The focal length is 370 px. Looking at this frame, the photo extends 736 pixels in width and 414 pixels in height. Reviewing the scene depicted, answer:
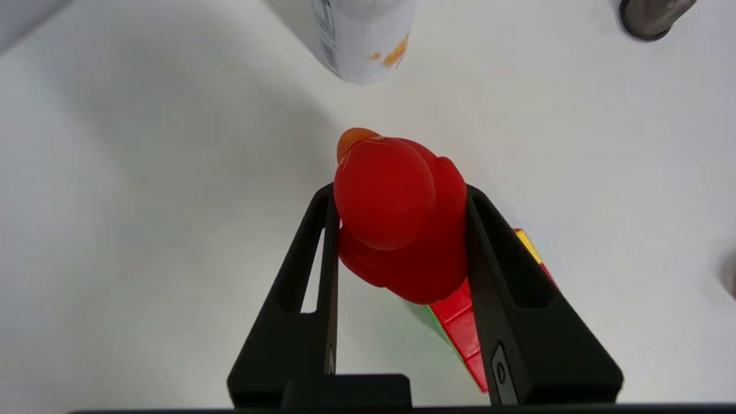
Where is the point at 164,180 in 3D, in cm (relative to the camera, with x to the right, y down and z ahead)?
(-12.8, -1.9, 22.5)

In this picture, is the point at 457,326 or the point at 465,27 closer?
the point at 457,326

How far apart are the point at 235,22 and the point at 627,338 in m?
0.31

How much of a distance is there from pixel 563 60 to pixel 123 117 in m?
0.28

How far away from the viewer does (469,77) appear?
0.761 ft

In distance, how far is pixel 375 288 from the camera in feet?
0.73

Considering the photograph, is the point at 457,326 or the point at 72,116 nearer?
the point at 457,326

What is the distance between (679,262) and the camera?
22.8cm

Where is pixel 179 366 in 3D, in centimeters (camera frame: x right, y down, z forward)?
(-11.6, 9.2, 21.9)

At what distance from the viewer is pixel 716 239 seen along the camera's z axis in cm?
22.9

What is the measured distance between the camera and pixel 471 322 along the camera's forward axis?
0.17 meters

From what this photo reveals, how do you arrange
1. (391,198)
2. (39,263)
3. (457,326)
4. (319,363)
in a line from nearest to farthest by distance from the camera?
1. (319,363)
2. (391,198)
3. (457,326)
4. (39,263)

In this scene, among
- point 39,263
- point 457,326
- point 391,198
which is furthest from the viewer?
point 39,263

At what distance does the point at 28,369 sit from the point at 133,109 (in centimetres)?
16.6

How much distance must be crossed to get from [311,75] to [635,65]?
20.6 cm

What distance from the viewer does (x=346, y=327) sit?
22.2 centimetres

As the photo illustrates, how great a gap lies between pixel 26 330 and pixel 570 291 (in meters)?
0.33

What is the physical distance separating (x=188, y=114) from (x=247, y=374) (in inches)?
8.17

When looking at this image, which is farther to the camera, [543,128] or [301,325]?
[543,128]

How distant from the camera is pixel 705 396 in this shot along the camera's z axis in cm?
22.4

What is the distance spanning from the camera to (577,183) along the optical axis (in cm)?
23.0

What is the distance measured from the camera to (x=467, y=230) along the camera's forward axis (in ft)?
0.35

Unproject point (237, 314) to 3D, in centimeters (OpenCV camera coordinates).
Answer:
(-8.2, 6.2, 22.2)
